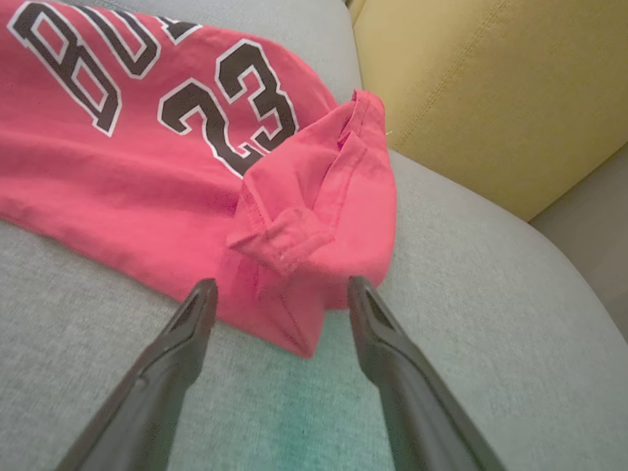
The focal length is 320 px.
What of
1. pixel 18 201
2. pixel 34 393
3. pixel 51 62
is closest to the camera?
pixel 34 393

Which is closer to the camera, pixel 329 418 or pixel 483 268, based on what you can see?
pixel 329 418

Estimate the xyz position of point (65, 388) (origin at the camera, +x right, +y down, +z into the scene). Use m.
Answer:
(-0.083, 0.051, 0.094)

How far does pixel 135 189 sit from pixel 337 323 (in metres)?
0.119

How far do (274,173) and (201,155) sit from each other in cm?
5.9

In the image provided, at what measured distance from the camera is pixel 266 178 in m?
0.153

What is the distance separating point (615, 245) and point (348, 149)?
1.531ft

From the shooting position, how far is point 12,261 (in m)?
0.110

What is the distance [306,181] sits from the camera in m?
0.188

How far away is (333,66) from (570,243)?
1.576 ft

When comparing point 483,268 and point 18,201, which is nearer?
point 18,201

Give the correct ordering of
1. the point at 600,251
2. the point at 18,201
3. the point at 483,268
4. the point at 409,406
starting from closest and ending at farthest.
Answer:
the point at 409,406 < the point at 18,201 < the point at 483,268 < the point at 600,251

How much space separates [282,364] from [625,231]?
1.824 ft

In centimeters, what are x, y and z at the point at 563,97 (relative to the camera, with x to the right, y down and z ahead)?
(31.6, -17.5, 45.0)

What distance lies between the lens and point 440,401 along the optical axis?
65 millimetres

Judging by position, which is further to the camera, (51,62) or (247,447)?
(51,62)

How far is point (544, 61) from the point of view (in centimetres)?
42.6

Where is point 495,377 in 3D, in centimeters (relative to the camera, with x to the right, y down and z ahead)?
(10.5, 8.3, 19.2)

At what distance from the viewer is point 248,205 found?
0.460 ft

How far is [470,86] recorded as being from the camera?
0.456 metres

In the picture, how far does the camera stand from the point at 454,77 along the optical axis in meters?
0.460

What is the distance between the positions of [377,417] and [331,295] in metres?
0.058

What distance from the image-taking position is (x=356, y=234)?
0.567 feet
